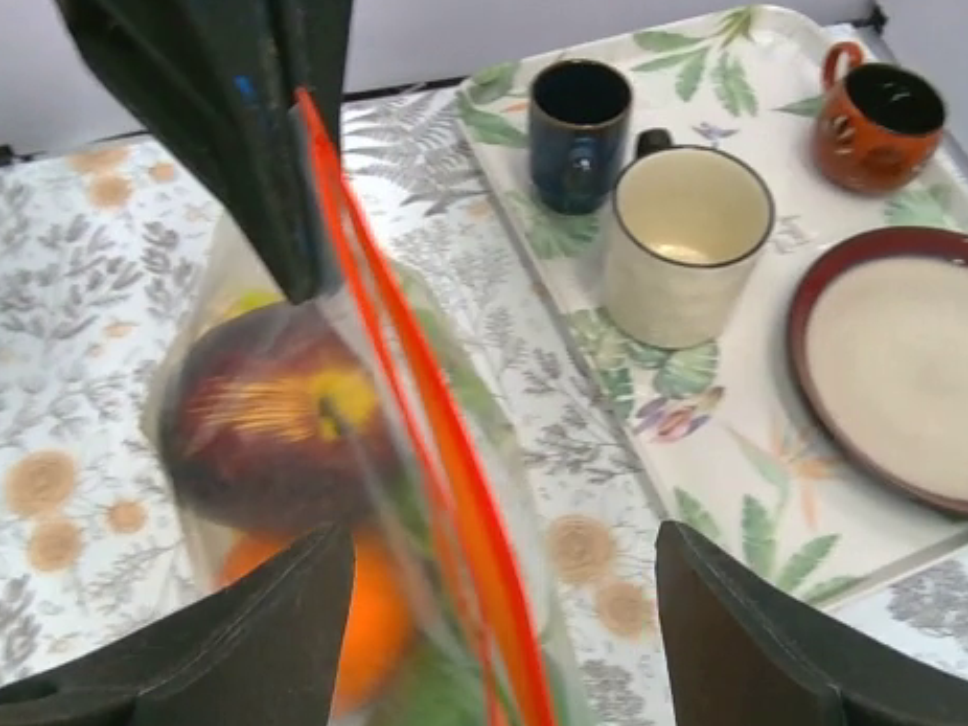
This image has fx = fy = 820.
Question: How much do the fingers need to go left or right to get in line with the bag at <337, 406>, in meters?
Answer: left: 0.044 meters

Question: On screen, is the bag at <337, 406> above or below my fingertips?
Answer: above

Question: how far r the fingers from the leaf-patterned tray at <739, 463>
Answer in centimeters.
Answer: 35.1 centimeters

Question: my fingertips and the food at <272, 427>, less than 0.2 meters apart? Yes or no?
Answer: yes

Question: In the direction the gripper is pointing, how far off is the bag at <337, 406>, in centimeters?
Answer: 6.5 centimeters

